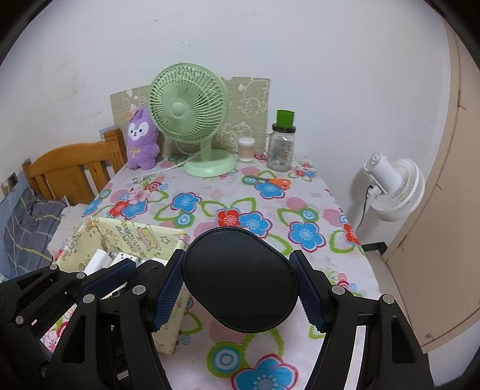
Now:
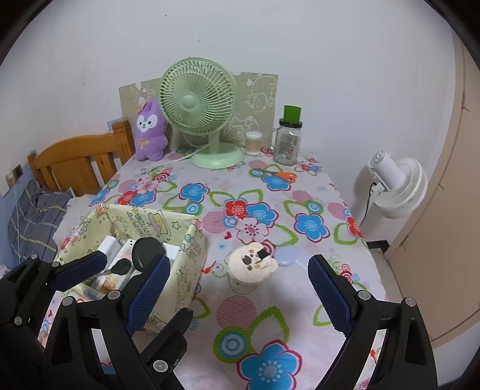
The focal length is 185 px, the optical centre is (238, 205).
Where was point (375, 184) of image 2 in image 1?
[371, 187]
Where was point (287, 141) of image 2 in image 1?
[281, 146]
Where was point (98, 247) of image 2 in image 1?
[89, 261]
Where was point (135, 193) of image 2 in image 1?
[126, 203]
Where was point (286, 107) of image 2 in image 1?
[278, 112]
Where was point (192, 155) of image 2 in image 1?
[184, 163]
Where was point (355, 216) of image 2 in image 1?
[352, 221]
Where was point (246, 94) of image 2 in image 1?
[237, 99]
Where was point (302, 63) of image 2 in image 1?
[295, 66]
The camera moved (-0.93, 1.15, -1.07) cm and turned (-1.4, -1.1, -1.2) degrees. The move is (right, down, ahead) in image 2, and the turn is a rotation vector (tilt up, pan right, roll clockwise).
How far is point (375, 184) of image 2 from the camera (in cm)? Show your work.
Match in image 1: (371, 187)
Lens distortion: too large to triangulate
Depth ≈ 59.8 cm
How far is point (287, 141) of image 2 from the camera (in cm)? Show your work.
Match in image 1: (281, 146)
Lens distortion: too large to triangulate
Depth ≈ 51.8 cm
